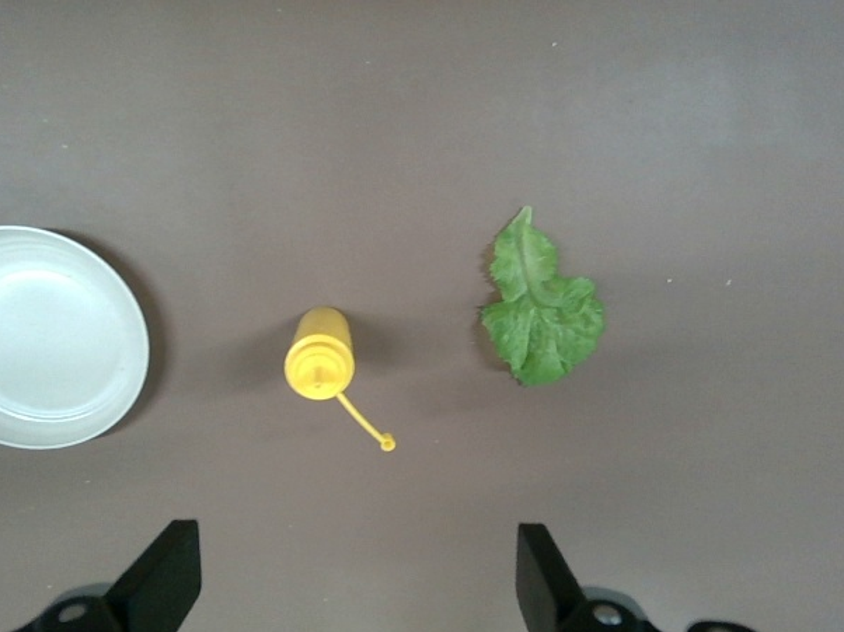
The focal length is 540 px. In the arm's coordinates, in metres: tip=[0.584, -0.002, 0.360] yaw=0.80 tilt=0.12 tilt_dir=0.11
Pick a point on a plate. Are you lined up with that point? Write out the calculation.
Plate: pixel (48, 339)
Spot straight below the gripper: (350, 364)
Offset right in the picture: about -0.268 m
Offset up in the picture: about 0.000 m
Picture right, in the arm's axes = (cos(yaw), sin(yaw)) = (cos(0.80), sin(0.80)) = (0.697, 0.717)
Picture up, in the arm's axes = (-sin(yaw), cos(yaw)) = (-0.717, 0.697)
Move = offset right * picture right + offset up * picture up = -0.268 * (0.697, 0.717) + 0.000 * (-0.717, 0.697) = (-0.187, -0.192) m
Goal = tip + move = (0.584, -0.002) + (-0.187, -0.192) = (0.397, -0.194) m
Distance to move = sqrt((-0.187)^2 + (-0.192)^2) = 0.268 m
Lined up (within 0.02 m)? 0.268 >= 0.02, so no
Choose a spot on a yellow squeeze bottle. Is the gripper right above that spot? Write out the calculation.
Yellow squeeze bottle: pixel (318, 367)
Spot straight below the gripper: (350, 364)
Offset right in the picture: about -0.021 m
Offset up in the picture: about 0.002 m
Picture right, in the arm's axes = (cos(yaw), sin(yaw)) = (cos(0.80), sin(0.80)) = (0.697, 0.717)
Picture up, in the arm's axes = (-sin(yaw), cos(yaw)) = (-0.717, 0.697)
Move = offset right * picture right + offset up * picture up = -0.021 * (0.697, 0.717) + 0.002 * (-0.717, 0.697) = (-0.016, -0.014) m
Goal = tip + move = (0.584, -0.002) + (-0.016, -0.014) = (0.568, -0.016) m
Distance to move = sqrt((-0.016)^2 + (-0.014)^2) = 0.021 m
Lined up (within 0.02 m)? 0.021 >= 0.02, so no
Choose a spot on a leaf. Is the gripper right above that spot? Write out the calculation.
Leaf: pixel (546, 323)
Spot straight below the gripper: (350, 364)
Offset right in the picture: about 0.190 m
Offset up in the picture: about 0.004 m
Picture right, in the arm's axes = (cos(yaw), sin(yaw)) = (cos(0.80), sin(0.80)) = (0.697, 0.717)
Picture up, in the arm's axes = (-sin(yaw), cos(yaw)) = (-0.717, 0.697)
Move = offset right * picture right + offset up * picture up = 0.190 * (0.697, 0.717) + 0.004 * (-0.717, 0.697) = (0.130, 0.139) m
Goal = tip + move = (0.584, -0.002) + (0.130, 0.139) = (0.714, 0.137) m
Distance to move = sqrt(0.130^2 + 0.139^2) = 0.190 m
Lined up (within 0.02 m)? 0.190 >= 0.02, so no
